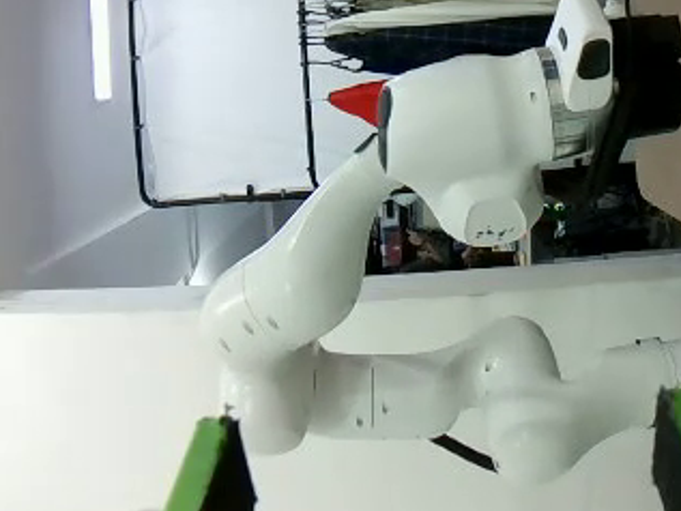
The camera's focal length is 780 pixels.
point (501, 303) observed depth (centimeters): 205.5
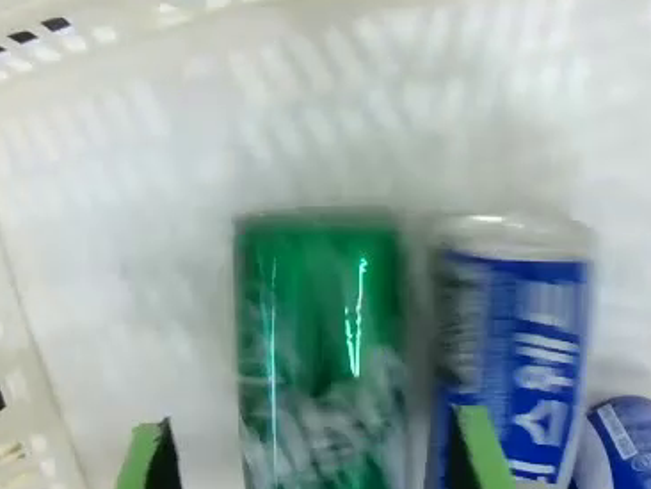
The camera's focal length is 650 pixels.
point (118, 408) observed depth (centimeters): 25.2
